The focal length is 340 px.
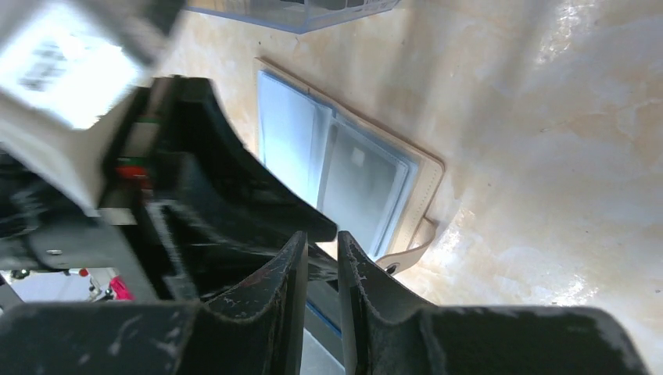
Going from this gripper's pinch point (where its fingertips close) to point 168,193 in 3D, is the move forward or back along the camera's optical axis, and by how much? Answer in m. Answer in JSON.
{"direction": "back", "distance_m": 0.037}

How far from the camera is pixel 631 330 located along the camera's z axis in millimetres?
151

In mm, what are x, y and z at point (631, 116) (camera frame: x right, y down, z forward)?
(106, -26, 118)

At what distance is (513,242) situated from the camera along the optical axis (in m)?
0.172

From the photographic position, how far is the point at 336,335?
1.188 ft

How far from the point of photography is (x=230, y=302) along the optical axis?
0.072 metres

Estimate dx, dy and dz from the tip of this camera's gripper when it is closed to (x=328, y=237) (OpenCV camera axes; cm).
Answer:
(0.2, 1.0, 6.6)

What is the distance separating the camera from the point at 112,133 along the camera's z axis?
119 millimetres

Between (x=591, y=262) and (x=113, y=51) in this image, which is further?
(x=591, y=262)

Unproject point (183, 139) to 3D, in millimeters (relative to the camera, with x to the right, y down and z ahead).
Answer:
(-67, -23, 152)

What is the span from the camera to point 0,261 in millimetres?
134

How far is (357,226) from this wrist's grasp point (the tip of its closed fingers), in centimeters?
9.6

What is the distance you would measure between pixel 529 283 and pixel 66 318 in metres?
0.198

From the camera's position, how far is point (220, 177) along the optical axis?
16.9cm

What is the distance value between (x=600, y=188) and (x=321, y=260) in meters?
0.131

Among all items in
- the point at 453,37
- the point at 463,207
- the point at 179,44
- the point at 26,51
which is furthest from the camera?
the point at 179,44

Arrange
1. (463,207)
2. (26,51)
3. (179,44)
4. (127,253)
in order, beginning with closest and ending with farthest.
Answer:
(26,51) → (127,253) → (463,207) → (179,44)

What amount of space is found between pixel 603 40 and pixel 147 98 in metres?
0.172

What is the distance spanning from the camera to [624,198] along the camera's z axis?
0.130m

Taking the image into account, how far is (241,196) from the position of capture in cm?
17.9

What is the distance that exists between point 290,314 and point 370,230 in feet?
0.542

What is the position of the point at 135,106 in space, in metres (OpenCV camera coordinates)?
(-0.077, -0.033, 0.132)

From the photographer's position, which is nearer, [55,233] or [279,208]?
[55,233]

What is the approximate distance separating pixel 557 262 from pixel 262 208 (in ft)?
0.495

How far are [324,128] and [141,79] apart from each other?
144 mm

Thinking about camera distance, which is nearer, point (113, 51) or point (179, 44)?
point (113, 51)

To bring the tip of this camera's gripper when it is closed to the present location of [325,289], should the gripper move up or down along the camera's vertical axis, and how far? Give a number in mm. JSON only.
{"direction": "down", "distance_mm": 80}
